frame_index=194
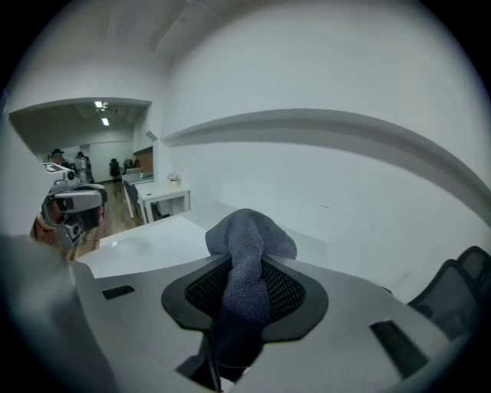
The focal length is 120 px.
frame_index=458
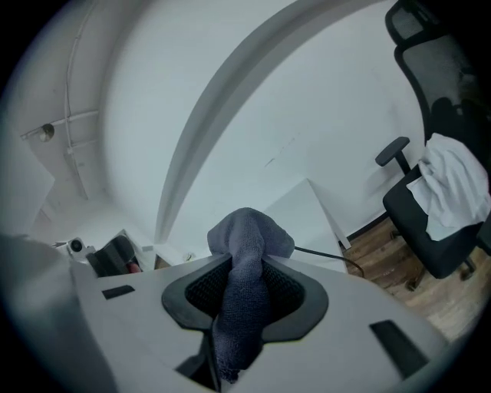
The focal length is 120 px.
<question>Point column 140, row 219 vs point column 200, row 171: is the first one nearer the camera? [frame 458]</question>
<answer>no</answer>
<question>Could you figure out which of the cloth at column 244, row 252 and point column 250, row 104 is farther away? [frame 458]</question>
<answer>point column 250, row 104</answer>
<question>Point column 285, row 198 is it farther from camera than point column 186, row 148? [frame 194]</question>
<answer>no</answer>
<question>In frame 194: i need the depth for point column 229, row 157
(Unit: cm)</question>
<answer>95.5</answer>
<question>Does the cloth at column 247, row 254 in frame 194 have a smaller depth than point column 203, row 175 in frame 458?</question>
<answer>yes</answer>
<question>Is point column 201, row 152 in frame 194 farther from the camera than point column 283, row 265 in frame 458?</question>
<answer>yes</answer>
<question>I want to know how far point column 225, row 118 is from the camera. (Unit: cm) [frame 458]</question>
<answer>60.3</answer>
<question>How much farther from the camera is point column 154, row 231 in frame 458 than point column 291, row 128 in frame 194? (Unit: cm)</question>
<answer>72.3</answer>
